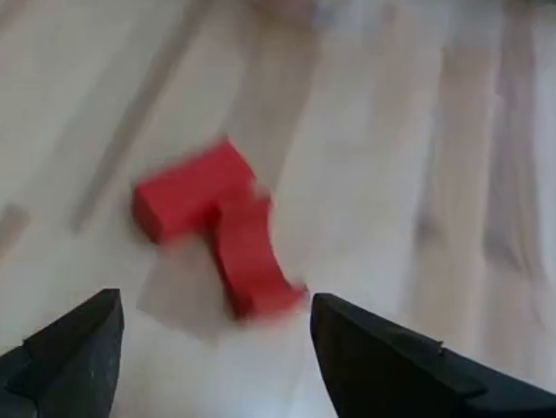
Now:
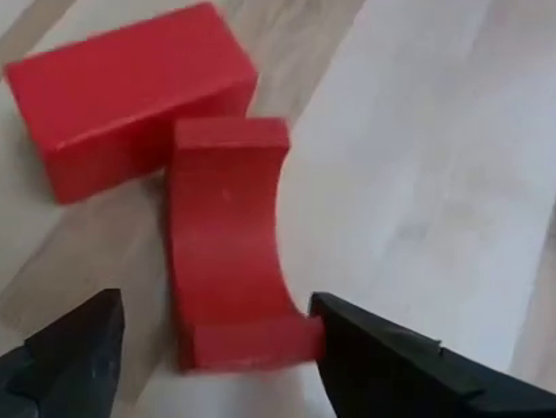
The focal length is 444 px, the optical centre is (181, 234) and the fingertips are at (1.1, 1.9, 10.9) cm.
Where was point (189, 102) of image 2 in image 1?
[222, 190]
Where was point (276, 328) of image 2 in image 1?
[287, 293]
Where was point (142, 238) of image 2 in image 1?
[204, 263]
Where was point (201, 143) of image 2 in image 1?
[229, 208]
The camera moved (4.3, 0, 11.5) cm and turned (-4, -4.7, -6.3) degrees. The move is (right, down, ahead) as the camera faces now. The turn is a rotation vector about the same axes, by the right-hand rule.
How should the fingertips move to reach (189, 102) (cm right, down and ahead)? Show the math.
Same point in image 1: (222, 190)
Lens distortion: small
Corrected for the turn = (222, 190) rotated by (4, 4.7, 6.3) degrees = (266, 165)
Shift in x = 266 - 189 = 77 px
Pixels from centre = 266 - 181 = 85 px
Depth = (focal length * move right - pixels from centre * move ahead) / shift = (444 * 4.3 - 85 * 11.5) / 77 = (1909.2 - 977.5) / 77 = 931.7 / 77 = 12.1 cm
Right of the camera = (x - centre x) * depth / focal length = (189 - 181) * 12.1 / 444 = 0.2 cm
Down from the camera = (y - centre y) * depth / focal length = (102 - 234) * 12.1 / 444 = -3.6 cm
From the fingertips = (right, down, depth) - fingertips = (0.2, -3.6, 12.1) - (1.1, 1.9, 10.9) = (-0.9, -5.5, 1.2) cm
Would closing now pinch that exact spot? no
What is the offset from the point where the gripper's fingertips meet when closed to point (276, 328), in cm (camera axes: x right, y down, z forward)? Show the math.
Same point in image 1: (287, 293)
Lens distortion: small
Corrected for the turn = (287, 293) rotated by (4, 4.7, 6.3) degrees = (320, 276)
Shift in y = 276 - 328 = -52 px
Pixels from centre = 276 - 234 = 42 px
Depth = (focal length * move down - pixels from centre * move ahead) / shift = (444 * 0 - 42 * 11.5) / (-52) = (0 - 483) / (-52) = -483 / (-52) = 9.3 cm
Right of the camera = (x - centre x) * depth / focal length = (276 - 181) * 9.3 / 444 = 2.0 cm
Down from the camera = (y - centre y) * depth / focal length = (328 - 234) * 9.3 / 444 = 2.0 cm
From the fingertips = (right, down, depth) - fingertips = (2.0, 2.0, 9.3) - (1.1, 1.9, 10.9) = (0.9, 0.1, -1.6) cm
Would closing now pinch that exact spot? yes
